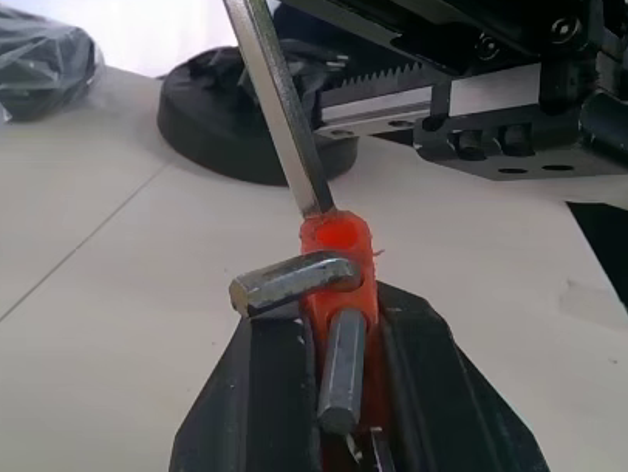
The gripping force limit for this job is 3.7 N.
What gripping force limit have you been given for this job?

The gripping force limit is 3.7 N.

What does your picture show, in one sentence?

It shows a red-orange holder with metal hex keys between dark gripper fingers, above a pale surface with black machinery behind.

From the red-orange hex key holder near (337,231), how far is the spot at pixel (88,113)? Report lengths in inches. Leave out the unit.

21.2

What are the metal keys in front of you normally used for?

Turning hex socket screws

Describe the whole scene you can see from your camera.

A red-orange holder with metal hex keys sits between the dark gripper fingers, with one key pointing up and away and others folded or angled nearby. Behind it is a pale work surface with a round black base and black metal machinery that includes a toothed rack. Something dark wrapped in clear plastic is at the upper left.

